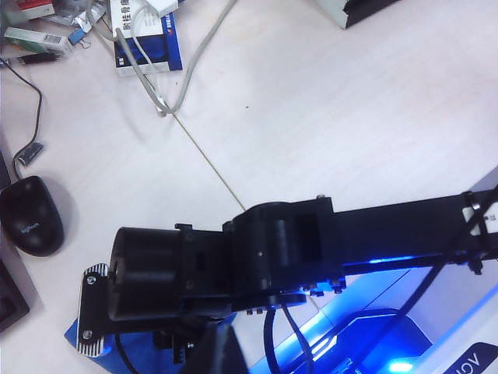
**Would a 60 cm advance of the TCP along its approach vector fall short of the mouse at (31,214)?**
nope

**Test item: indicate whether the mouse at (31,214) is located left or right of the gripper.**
left

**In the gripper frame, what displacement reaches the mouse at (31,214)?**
26.8 cm left, 16.0 cm down and 29.7 cm forward

